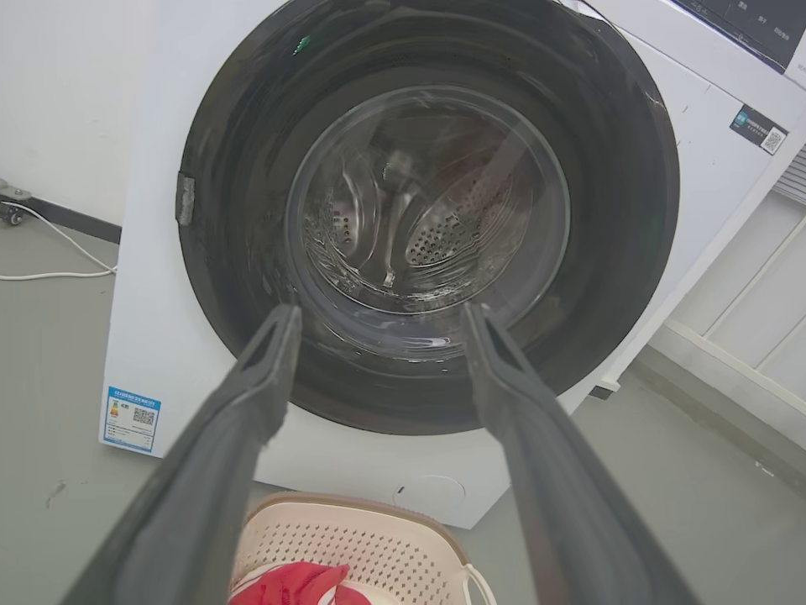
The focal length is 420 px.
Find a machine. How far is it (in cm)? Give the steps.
Position in the image: (415, 156)
Endpoints: (127, 196), (690, 267)
Apparent size = √((690 − 127)² + (267 − 196)²) = 567 px
Real size ≈ 60.8 cm
Depth = focal length × real size ÷ apparent size = 420 × 60.8 ÷ 567 = 45.0 cm
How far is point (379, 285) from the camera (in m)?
0.523
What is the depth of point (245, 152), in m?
0.371
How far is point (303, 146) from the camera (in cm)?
39.2
